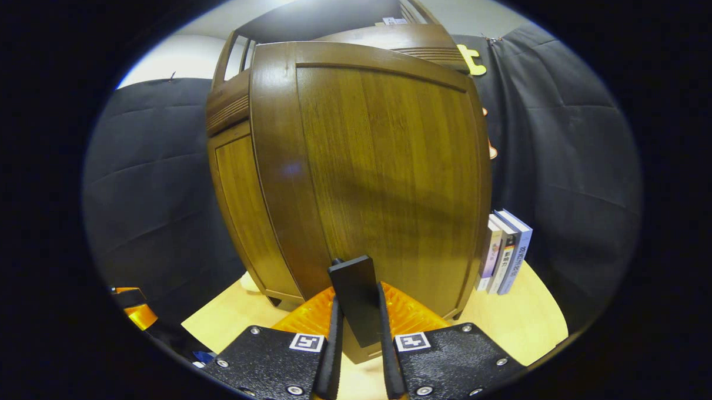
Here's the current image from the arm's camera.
[request] Say the depth of the surface at (267, 77).
[A] 46 mm
[B] 82 mm
[reply] B
[request] Give me the depth of the surface at (323, 107).
[A] 199 mm
[B] 706 mm
[C] 105 mm
[D] 375 mm
[reply] C
[request] What is the true 3D distance from the surface at (476, 208) to the surface at (323, 107)?
[A] 92 mm
[B] 177 mm
[reply] B
[request] Please report the distance between the lens and the surface at (338, 343).
[A] 67 mm
[B] 46 mm
[reply] A
[request] Tell me how far into the scene the surface at (476, 208) sits, measured from the camera.
[A] 493 mm
[B] 167 mm
[C] 97 mm
[D] 287 mm
[reply] B
[request] The surface at (285, 127): how much farther than the surface at (275, 328)?
[A] 25 mm
[B] 51 mm
[C] 12 mm
[reply] A
